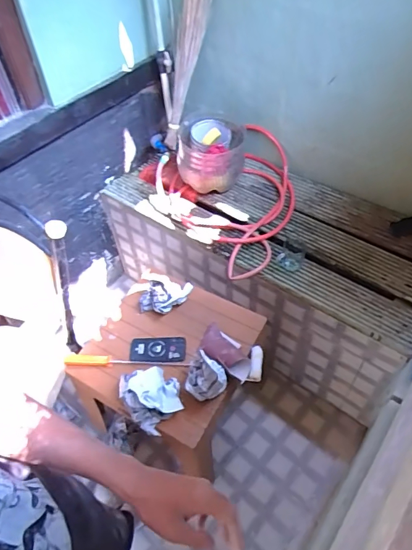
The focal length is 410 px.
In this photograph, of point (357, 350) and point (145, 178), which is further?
point (145, 178)

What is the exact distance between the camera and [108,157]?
1.543m

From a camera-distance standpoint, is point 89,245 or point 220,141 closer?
point 220,141

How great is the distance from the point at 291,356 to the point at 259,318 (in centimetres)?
34.8

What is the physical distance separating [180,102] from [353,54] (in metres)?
0.564

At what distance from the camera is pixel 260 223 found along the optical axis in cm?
144.8

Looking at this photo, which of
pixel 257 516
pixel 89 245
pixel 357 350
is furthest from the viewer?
pixel 89 245

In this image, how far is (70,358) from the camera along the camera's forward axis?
3.995 ft

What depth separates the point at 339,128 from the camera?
57.69 inches

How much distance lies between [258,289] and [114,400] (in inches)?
22.79

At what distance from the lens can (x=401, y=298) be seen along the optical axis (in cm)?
126.5

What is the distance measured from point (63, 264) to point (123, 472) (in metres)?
0.626

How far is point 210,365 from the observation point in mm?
1096

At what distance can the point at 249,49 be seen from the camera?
1410mm

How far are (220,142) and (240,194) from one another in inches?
8.18

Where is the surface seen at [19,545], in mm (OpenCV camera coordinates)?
(-178, 259, 394)

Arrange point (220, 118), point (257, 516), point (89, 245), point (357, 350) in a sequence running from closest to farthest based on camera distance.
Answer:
point (357, 350), point (257, 516), point (220, 118), point (89, 245)

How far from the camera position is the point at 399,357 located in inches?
45.90

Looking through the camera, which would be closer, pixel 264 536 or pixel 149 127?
pixel 264 536

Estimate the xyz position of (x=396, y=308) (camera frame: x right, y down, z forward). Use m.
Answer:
(0.564, 0.100, 1.236)

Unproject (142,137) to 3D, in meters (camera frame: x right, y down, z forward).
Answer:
(-0.251, -0.546, 1.630)

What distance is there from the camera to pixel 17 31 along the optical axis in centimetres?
109.3

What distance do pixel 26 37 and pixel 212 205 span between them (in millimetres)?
783
